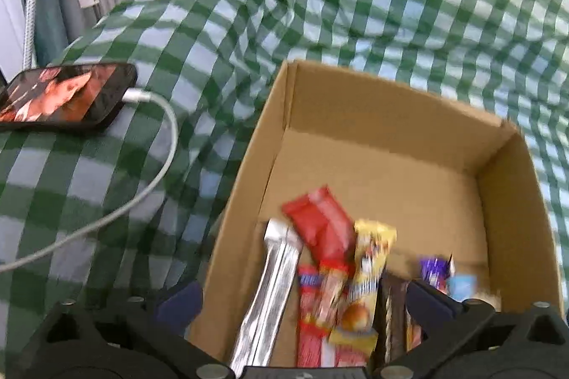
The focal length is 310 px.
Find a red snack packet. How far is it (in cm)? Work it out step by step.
Position in the image: (320, 221)
Edges: (303, 195), (344, 258)
Size in pixels = √((344 - 303)² + (258 - 195)²) = 75 px
Actual size ≈ 7.6 cm
Distance from the camera = focal length · actual size / size in pixels = 310 · 7.6 / 75 = 31.4 cm
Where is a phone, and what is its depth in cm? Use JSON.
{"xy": [66, 98], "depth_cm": 18.6}
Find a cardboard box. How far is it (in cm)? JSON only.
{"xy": [431, 166], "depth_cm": 37.5}
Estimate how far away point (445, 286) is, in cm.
27.5
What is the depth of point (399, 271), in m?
0.30
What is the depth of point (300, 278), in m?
0.28
